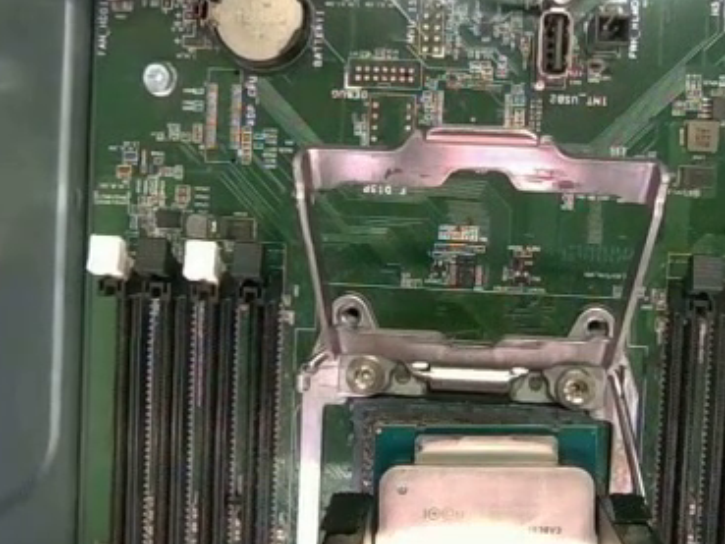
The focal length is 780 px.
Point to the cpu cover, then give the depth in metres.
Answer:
(480, 150), 0.172 metres

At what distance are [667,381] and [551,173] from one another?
53 mm

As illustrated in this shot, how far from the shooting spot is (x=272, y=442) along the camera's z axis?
183mm

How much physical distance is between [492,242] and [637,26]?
2.30 inches

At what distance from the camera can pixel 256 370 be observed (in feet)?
0.598

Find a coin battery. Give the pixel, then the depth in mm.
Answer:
(256,16), 172 mm

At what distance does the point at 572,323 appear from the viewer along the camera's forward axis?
0.569 feet

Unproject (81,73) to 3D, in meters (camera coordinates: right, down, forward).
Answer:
(-0.064, -0.045, 0.181)

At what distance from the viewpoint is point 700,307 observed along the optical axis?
0.518 feet

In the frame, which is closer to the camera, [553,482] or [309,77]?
[553,482]

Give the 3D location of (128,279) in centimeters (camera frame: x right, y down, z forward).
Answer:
(-5.0, 0.1, 17.4)

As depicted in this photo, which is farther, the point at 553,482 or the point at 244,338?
the point at 244,338

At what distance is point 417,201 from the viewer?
0.172 metres

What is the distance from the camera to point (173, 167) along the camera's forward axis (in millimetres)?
183

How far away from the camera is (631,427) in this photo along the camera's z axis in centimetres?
17.2

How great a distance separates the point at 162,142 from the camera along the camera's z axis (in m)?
0.183

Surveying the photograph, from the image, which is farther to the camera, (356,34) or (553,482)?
(356,34)

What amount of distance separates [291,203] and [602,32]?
7.8 cm
